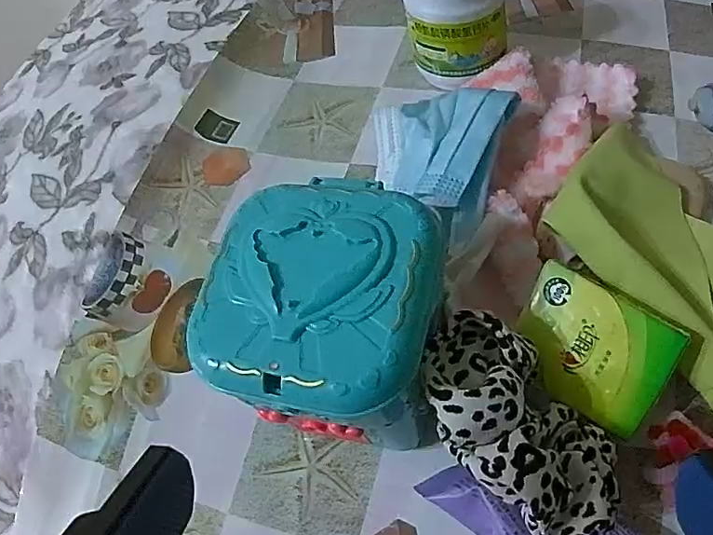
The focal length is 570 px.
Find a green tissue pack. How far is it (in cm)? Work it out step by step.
Location: (606, 356)
Edges: (560, 401), (621, 296)
Apparent span = √((621 − 560)² + (401 − 296)²) = 121 px
Actual span ≈ 4.7 cm
Distance from the camera = focal length × actual span ÷ apparent span = 570 × 4.7 ÷ 121 = 22.1 cm
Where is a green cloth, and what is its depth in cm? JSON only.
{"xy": [616, 209], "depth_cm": 24.3}
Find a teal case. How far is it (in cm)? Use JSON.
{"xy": [321, 293], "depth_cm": 17.9}
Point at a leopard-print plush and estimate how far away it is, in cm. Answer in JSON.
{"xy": [538, 457], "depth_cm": 17.1}
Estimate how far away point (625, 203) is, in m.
0.25
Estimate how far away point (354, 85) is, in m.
0.36
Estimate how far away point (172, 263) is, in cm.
29.3
